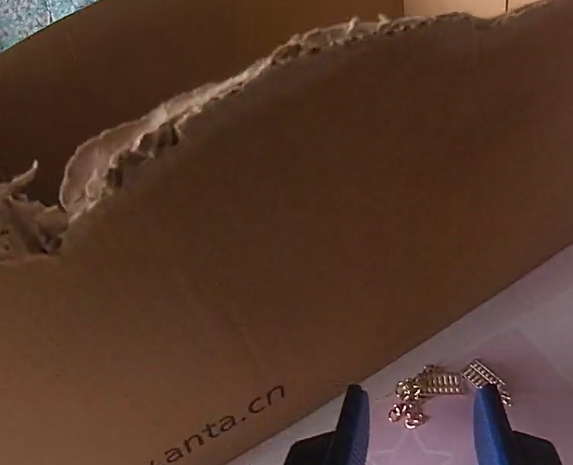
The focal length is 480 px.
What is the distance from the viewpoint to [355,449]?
9.1 cm

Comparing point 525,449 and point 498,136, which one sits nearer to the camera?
point 525,449

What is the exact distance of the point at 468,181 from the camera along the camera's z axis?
0.12 meters

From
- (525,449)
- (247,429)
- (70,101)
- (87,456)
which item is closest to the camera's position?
(525,449)

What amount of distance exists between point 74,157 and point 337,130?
0.05 m

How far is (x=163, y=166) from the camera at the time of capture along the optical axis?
7.9 cm

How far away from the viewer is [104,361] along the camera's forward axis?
0.10 m

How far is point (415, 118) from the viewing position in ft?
0.32

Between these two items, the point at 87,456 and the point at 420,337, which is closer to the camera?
the point at 87,456

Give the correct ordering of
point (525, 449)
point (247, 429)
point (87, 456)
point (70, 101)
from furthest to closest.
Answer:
point (70, 101) → point (247, 429) → point (87, 456) → point (525, 449)

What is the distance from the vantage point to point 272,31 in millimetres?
285

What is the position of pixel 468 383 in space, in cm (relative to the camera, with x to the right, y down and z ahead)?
(5.7, 4.8, 13.8)

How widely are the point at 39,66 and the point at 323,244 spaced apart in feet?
0.73

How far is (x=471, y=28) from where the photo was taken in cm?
8.9

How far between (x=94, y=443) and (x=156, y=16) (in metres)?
0.23

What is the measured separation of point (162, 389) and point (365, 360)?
6.6 cm

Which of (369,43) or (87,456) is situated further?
(87,456)

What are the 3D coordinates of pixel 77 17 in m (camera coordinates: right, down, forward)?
(-0.126, -0.121, 0.232)

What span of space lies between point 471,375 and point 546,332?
0.03 meters

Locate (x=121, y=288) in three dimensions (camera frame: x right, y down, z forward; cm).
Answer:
(-3.2, 1.0, 8.8)

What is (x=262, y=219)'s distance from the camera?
0.312ft

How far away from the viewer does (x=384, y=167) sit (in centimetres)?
10.2

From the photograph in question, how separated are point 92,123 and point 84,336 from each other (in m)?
0.21
